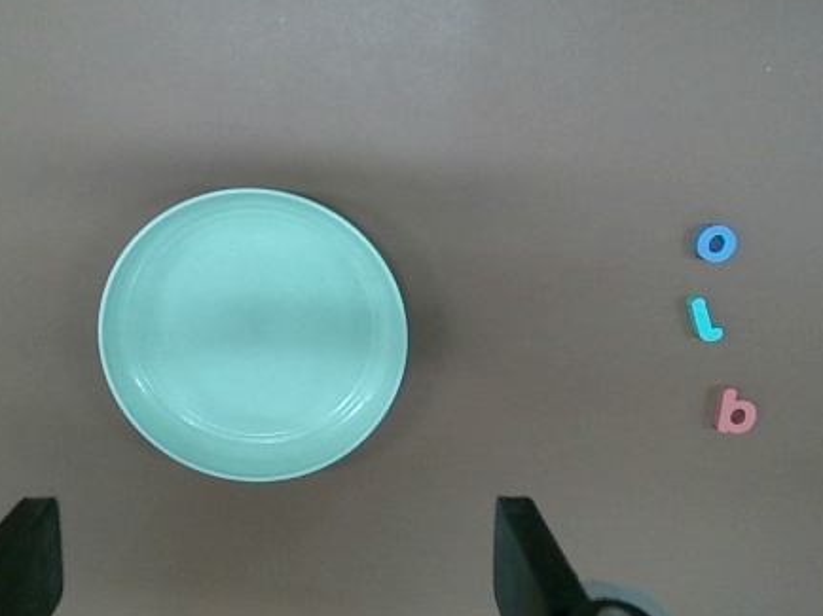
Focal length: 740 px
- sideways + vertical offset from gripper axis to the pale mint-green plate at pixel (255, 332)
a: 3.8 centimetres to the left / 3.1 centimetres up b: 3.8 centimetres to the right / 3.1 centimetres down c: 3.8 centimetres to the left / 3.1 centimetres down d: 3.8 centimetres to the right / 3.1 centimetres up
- c
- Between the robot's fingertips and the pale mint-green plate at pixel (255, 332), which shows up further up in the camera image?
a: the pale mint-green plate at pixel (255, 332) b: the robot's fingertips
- a
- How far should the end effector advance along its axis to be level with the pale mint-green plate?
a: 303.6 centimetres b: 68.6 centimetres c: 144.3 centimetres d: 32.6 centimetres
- d
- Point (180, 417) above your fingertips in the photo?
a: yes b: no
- a
